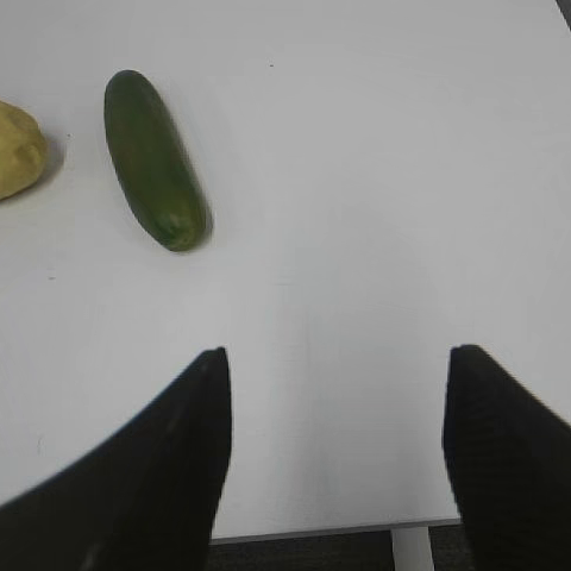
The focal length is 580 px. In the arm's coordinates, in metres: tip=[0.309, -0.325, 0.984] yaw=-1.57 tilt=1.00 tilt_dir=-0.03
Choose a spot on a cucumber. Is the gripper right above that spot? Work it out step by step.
Cucumber: at (154, 175)
Going straight down, the gripper lands at: (313, 541)
Offset right in the picture ≈ -0.111 m
Offset up in the picture ≈ 0.226 m
Picture right, in the arm's axes = (cos(yaw), sin(yaw)) = (cos(-1.57), sin(-1.57)) = (0.001, -1.000)
Picture up, in the arm's axes = (-sin(yaw), cos(yaw)) = (1.000, 0.001)
Move = offset right · picture right + offset up · picture up = -0.111 · (0.001, -1.000) + 0.226 · (1.000, 0.001) = (0.226, 0.111) m
New position = tip + move = (0.309, -0.325) + (0.226, 0.111) = (0.535, -0.214) m
Distance to move = √(0.226² + 0.111²) = 0.252 m
Lined up (within 0.02 m)? 0.252 ≥ 0.02, so no
